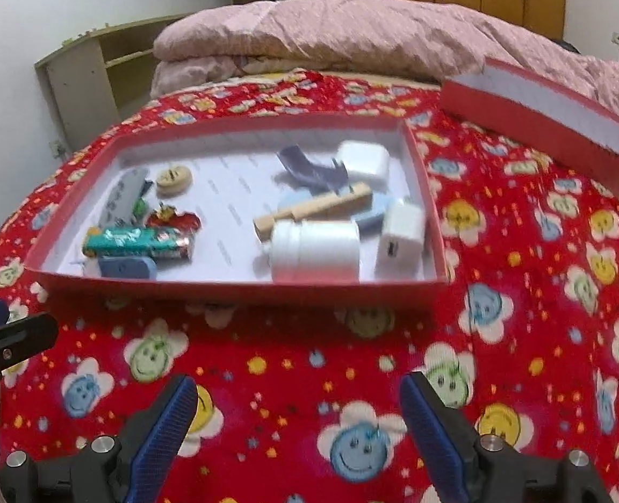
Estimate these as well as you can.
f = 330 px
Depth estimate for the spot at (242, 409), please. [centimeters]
about 14.4 cm
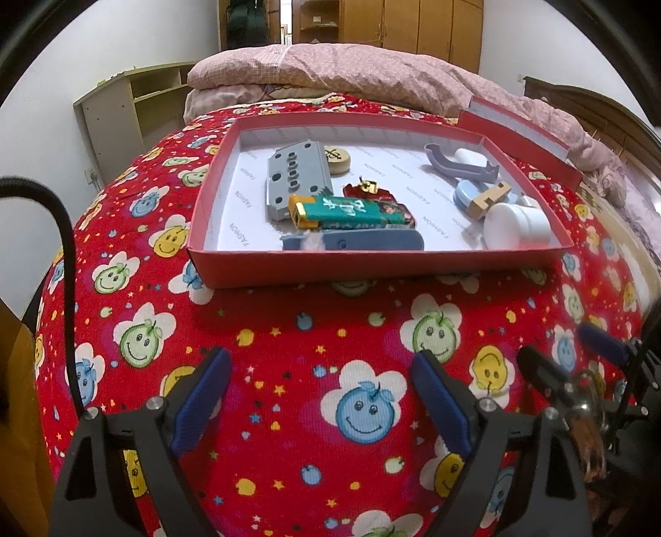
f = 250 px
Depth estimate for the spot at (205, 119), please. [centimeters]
about 40.1 cm
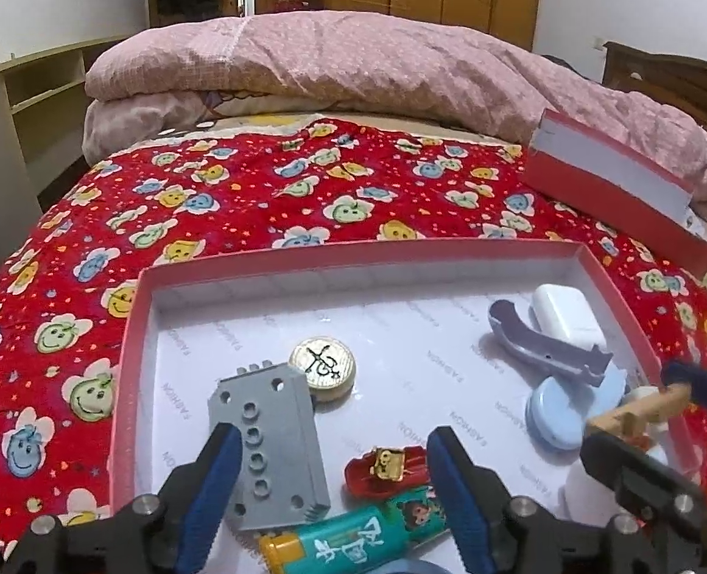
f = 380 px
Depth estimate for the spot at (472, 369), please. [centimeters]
about 18.5 cm
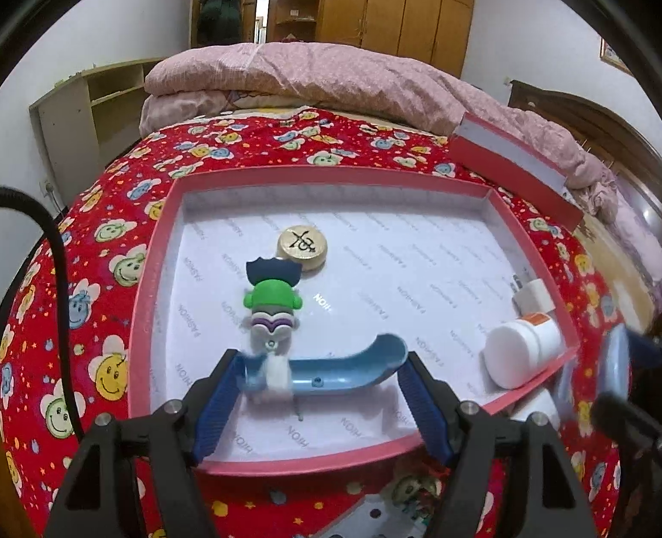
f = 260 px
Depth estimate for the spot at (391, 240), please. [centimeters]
about 18.9 cm
